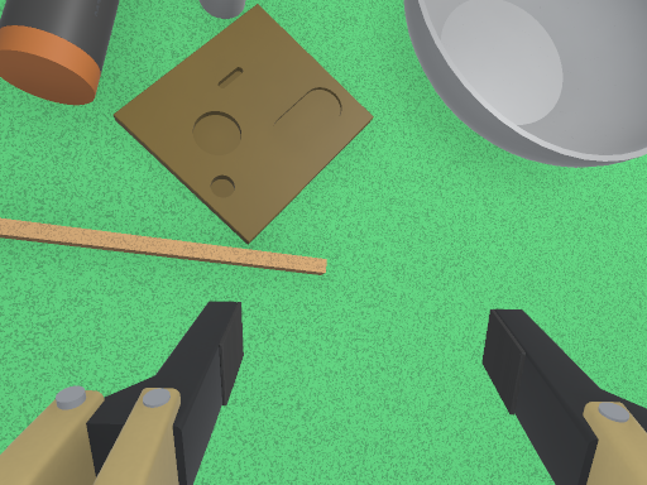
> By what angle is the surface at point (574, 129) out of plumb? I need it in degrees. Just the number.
52
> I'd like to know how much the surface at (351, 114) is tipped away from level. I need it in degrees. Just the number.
0
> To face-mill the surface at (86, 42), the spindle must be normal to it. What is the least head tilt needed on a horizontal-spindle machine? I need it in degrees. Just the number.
35
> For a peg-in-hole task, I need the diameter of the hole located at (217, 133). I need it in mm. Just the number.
32
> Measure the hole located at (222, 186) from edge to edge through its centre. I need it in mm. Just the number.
15
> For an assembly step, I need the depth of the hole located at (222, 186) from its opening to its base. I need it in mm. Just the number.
8
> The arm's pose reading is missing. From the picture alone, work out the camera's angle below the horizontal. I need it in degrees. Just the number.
71
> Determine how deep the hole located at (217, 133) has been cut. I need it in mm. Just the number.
6
